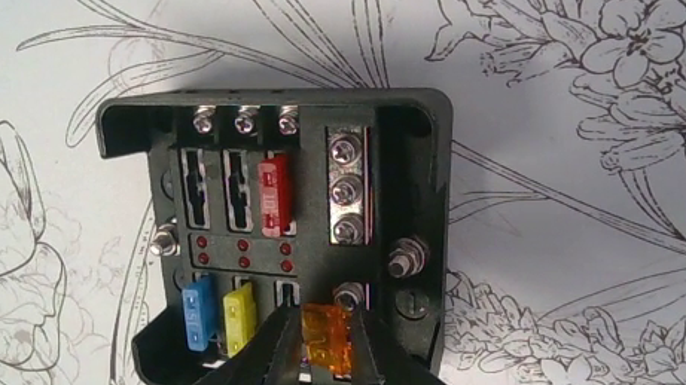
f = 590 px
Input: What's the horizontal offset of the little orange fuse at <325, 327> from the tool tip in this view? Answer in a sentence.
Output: Lining my fingers up with the little orange fuse at <325, 327> takes a sideways move of 0.4 centimetres to the right.
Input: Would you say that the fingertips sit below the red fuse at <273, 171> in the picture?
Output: Yes.
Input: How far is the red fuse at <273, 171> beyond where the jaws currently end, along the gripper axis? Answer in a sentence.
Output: The along-axis distance from the fingertips to the red fuse at <273, 171> works out to 2.2 centimetres.
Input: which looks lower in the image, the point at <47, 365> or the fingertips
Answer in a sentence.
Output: The point at <47, 365> is lower in the image.
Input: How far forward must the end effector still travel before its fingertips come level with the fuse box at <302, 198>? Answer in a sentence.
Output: Projected onto the approach axis, the distance from the fingertips to the fuse box at <302, 198> comes to 2.2 centimetres.
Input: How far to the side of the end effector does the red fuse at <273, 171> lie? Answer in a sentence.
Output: Seen from the wrist camera, the red fuse at <273, 171> is offset from the fingertips by 0.8 centimetres to the left.
